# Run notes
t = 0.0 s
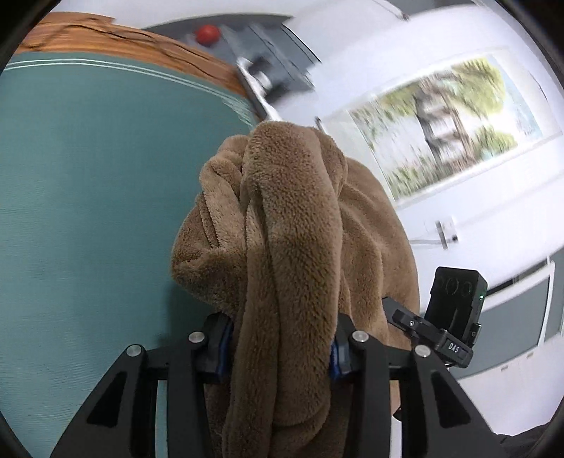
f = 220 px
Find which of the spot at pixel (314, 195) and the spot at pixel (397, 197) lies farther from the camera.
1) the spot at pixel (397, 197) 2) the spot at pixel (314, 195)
1)
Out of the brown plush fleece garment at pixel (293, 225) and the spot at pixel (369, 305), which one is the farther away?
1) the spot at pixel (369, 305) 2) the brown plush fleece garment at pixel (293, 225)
1)
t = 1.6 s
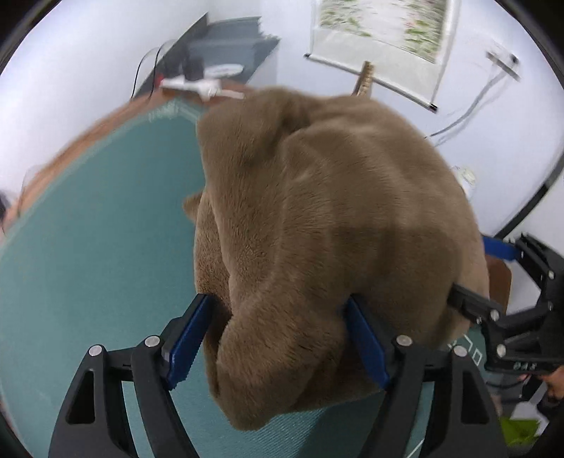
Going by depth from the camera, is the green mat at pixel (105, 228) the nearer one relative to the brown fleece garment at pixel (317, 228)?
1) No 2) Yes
1)
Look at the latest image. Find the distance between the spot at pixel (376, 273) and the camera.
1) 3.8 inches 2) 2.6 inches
1)
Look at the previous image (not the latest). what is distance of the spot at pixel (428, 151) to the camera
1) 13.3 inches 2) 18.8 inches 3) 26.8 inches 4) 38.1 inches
4)
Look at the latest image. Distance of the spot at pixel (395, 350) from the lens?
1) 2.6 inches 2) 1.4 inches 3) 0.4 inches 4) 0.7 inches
1)
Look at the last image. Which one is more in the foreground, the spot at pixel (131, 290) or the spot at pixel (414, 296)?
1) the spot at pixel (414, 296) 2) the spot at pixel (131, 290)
1)
